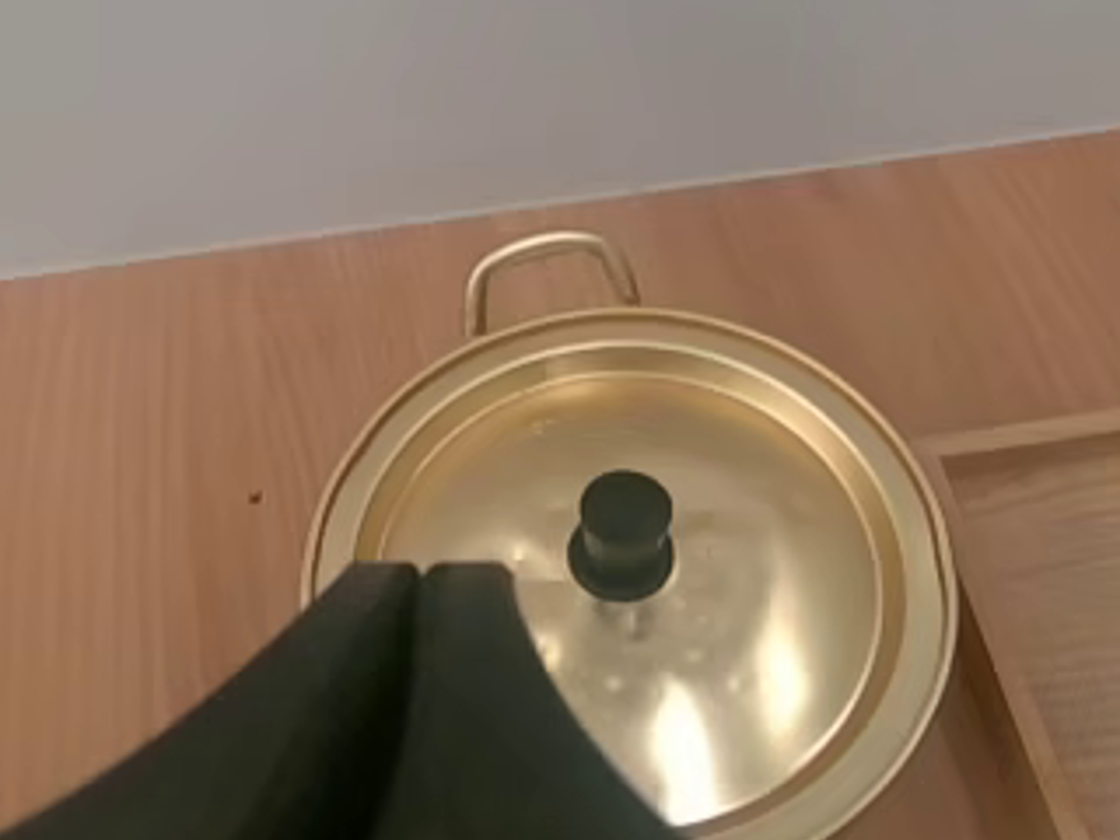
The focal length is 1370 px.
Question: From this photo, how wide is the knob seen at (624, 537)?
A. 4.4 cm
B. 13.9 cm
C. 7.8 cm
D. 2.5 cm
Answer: D. 2.5 cm

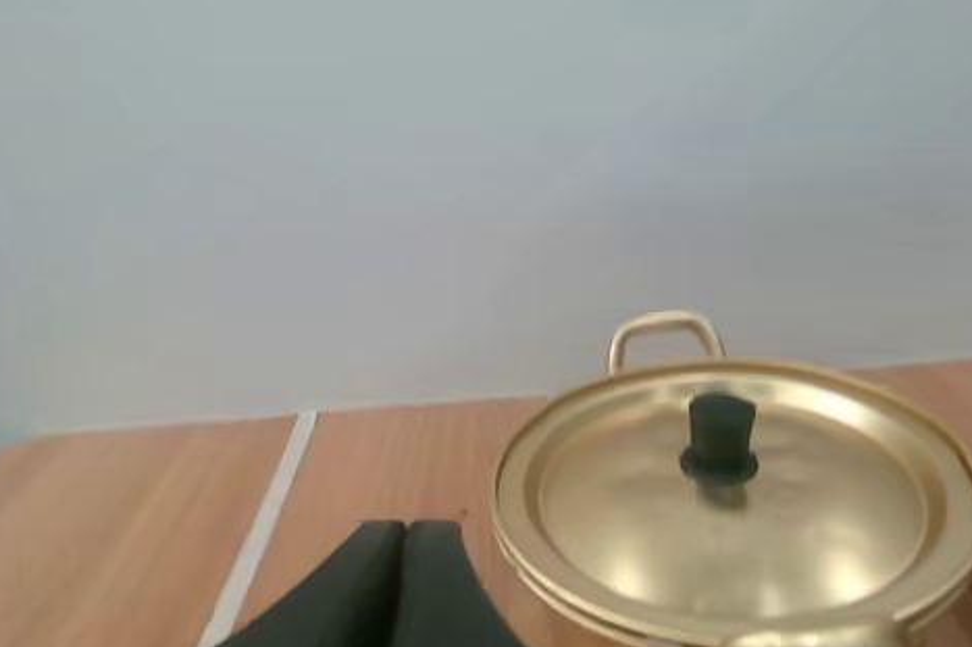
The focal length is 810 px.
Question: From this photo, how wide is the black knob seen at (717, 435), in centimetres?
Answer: 2.0 cm.

